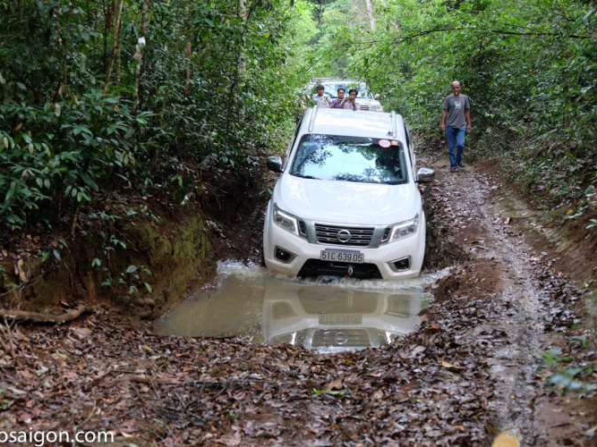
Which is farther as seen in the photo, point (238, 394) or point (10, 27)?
point (10, 27)

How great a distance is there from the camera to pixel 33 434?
10.7ft

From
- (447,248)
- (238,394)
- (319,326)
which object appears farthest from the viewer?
(447,248)

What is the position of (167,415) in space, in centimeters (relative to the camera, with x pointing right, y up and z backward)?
(-90, -132, -383)

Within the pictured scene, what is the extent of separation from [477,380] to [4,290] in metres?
3.99

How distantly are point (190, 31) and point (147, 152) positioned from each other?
1811mm

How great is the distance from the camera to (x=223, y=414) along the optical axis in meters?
3.94

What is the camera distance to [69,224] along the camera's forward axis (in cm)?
575

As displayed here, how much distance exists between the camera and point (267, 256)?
292 inches

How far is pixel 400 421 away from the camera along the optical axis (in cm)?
391

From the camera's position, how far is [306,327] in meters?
6.14

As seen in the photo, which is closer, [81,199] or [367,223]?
[81,199]

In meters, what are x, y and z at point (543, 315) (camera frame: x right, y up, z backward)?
(2.45, -0.92, -5.62)

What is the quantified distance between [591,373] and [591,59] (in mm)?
5866

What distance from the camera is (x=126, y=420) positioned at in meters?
3.60

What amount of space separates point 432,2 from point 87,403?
54.5 feet

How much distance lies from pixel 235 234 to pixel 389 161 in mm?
2891

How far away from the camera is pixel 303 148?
8455mm

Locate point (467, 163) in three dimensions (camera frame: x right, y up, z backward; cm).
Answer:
(406, 145, -1346)

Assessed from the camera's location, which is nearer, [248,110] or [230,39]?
[230,39]

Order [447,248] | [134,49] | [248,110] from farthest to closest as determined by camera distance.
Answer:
1. [248,110]
2. [447,248]
3. [134,49]

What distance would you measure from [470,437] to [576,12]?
944 cm

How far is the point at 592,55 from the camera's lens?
825cm
